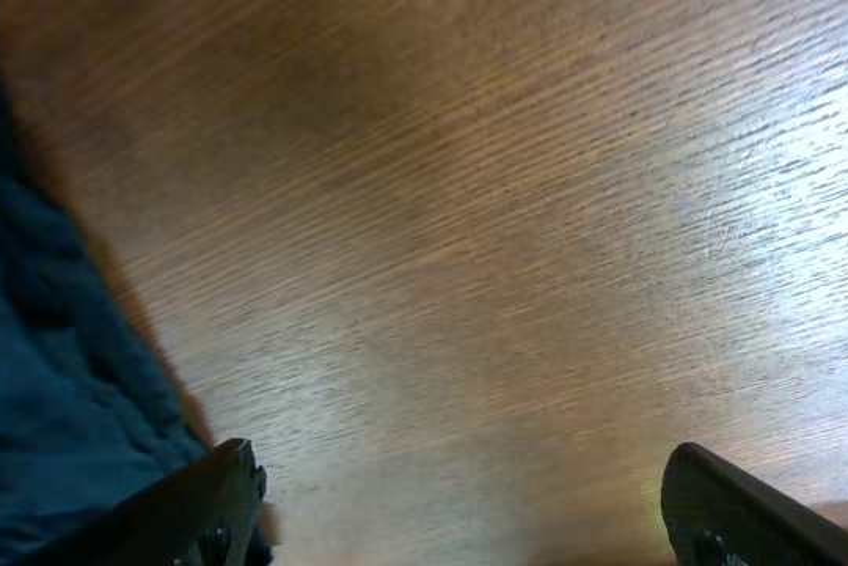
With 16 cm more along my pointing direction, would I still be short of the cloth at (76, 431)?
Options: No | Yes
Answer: No
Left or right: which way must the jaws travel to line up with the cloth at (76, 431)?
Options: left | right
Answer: left
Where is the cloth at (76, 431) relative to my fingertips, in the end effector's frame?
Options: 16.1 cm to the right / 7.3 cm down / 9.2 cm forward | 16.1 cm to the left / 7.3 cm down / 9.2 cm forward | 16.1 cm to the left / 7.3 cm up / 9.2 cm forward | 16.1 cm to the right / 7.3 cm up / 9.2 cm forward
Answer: 16.1 cm to the left / 7.3 cm down / 9.2 cm forward
